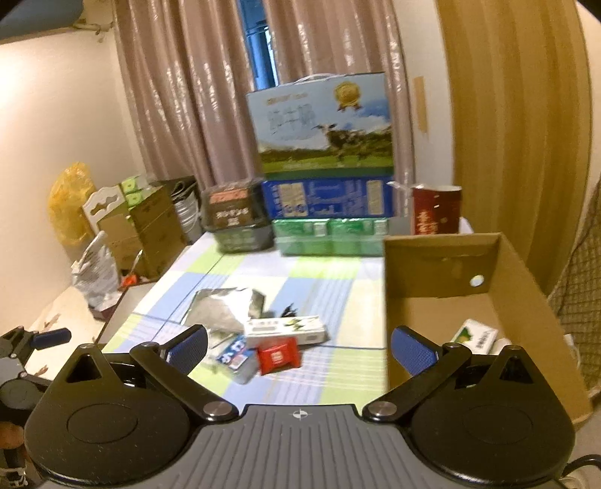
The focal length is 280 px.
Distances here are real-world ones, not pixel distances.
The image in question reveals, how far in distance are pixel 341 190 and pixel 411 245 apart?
196mm

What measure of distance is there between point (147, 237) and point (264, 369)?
3.649 ft

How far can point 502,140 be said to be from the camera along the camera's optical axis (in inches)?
21.12

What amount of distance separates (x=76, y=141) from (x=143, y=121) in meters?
0.526

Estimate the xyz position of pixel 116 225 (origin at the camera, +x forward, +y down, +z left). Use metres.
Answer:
(1.154, -0.168, 0.873)

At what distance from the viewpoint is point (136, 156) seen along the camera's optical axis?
1741 mm

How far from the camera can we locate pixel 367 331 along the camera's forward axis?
0.444 m

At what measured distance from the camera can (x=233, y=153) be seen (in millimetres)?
1588

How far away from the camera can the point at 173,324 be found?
0.538 meters

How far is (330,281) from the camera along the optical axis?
1.871 ft

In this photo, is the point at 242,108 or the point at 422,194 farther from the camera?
the point at 242,108

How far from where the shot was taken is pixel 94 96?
1.293m

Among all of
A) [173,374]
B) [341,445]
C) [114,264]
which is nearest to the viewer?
[341,445]

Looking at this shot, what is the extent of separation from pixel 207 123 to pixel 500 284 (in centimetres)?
165.8

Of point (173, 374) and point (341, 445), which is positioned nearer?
point (341, 445)

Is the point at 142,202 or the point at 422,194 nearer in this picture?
the point at 422,194

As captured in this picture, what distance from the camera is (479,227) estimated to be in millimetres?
688

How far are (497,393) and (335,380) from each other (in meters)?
0.352

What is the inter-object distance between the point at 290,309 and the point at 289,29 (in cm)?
149.9

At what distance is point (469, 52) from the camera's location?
1.455 ft

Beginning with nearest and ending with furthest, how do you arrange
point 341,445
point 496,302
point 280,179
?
point 341,445, point 496,302, point 280,179

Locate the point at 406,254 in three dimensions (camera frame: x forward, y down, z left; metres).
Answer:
(0.433, -0.010, -0.179)

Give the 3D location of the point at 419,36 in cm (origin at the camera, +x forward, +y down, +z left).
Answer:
(66.1, -75.9, -41.5)
